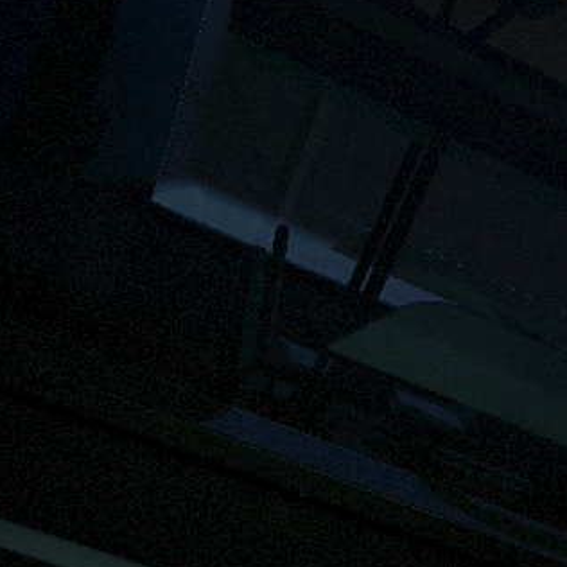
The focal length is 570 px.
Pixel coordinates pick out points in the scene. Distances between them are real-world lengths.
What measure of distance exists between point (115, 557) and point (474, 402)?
0.99 metres

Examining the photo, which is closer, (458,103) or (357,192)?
(458,103)

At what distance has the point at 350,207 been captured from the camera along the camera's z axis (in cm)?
2548

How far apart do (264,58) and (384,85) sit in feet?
1.89

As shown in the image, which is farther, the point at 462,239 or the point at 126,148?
the point at 462,239

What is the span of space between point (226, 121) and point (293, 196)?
402cm

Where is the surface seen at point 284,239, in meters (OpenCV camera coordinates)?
(0.02, -0.22, 3.07)

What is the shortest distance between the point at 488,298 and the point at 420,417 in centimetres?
103

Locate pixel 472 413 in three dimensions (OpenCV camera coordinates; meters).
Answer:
(1.12, 0.77, 3.21)

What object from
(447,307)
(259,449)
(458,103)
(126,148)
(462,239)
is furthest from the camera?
(462,239)

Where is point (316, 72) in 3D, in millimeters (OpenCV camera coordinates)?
(135, -755, 2188)

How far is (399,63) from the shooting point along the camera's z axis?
80.3 inches

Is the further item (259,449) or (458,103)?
(458,103)

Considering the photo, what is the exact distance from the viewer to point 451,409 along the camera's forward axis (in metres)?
3.45

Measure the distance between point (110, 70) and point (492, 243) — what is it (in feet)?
80.5

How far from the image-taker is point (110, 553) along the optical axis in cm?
141

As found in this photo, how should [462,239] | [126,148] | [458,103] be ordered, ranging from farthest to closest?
[462,239] → [126,148] → [458,103]

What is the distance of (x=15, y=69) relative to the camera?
2.03m

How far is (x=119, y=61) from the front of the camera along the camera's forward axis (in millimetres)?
2753

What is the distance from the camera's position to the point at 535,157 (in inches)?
82.6

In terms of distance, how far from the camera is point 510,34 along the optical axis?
77.3ft

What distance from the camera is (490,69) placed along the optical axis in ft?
5.71

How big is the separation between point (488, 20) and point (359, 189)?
77.7 feet
